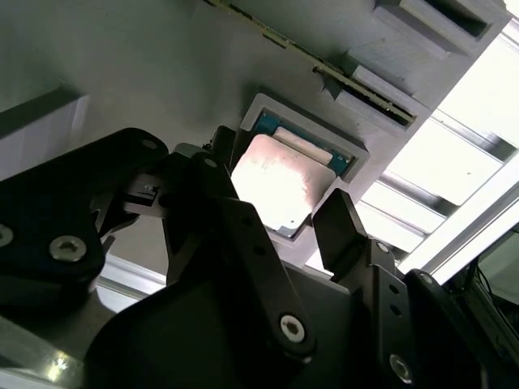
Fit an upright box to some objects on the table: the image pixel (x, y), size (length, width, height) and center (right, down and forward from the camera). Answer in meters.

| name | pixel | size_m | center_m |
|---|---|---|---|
| gray plastic block | [356, 71] | [0.050, 0.015, 0.029] | [0.051, -0.039, 0.133] |

